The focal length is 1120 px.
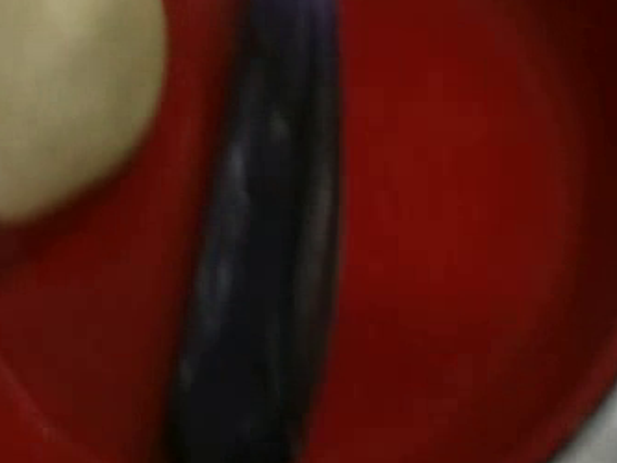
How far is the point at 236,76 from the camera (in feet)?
1.060

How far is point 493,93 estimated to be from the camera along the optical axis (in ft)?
1.130

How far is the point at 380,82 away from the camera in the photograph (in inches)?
13.79

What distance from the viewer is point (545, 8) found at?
1.128 ft

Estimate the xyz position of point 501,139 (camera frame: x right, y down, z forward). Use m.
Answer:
(0.058, -0.027, 0.340)

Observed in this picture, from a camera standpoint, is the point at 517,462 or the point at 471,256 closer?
the point at 517,462

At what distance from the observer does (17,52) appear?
0.298 meters

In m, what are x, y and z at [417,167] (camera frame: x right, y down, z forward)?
(0.033, -0.019, 0.340)

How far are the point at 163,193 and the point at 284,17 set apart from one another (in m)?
0.068

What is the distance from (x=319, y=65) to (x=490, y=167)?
0.062m

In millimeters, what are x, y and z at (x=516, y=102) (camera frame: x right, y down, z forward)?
(62, -39, 342)

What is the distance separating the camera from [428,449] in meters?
0.310

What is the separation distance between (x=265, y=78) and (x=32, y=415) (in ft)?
0.394

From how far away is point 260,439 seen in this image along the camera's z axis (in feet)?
0.939

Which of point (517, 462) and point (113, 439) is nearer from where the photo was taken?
point (517, 462)

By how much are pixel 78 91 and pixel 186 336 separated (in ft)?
0.239

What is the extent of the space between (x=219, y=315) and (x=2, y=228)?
0.094 m

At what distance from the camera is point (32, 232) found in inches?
13.72

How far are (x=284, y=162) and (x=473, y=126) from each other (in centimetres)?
6.8

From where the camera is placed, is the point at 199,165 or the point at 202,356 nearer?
the point at 202,356

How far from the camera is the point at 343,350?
325mm
